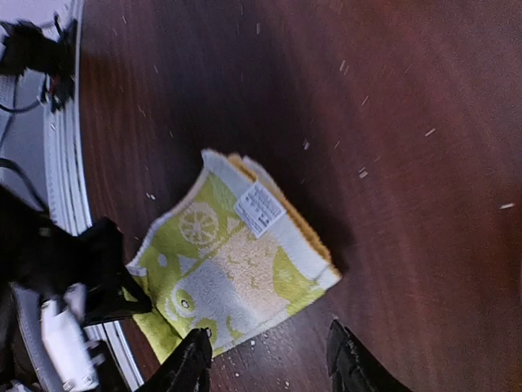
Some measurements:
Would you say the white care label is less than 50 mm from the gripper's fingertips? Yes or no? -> no
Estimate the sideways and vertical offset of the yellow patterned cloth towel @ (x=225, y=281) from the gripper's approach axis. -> The alignment correction needed for the yellow patterned cloth towel @ (x=225, y=281) in the tool frame is 36 mm left and 73 mm down.
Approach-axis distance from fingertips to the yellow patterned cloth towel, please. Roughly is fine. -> Along the tool axis, the yellow patterned cloth towel sits beyond the tool tip by 117 mm.
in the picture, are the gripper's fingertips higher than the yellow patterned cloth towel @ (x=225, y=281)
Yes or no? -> No.
